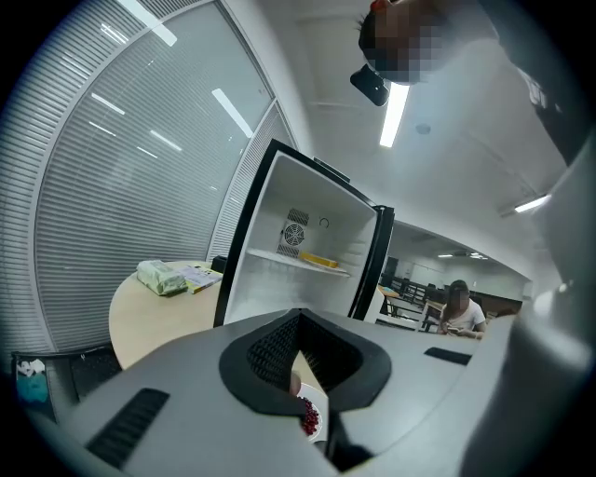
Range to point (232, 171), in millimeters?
1029 millimeters

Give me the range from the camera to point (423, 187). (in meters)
2.260 meters

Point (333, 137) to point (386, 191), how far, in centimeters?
155.2 centimeters

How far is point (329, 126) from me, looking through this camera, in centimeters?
215.5 centimeters

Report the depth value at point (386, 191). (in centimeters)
257.1 centimeters

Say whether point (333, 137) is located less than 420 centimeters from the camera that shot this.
Yes

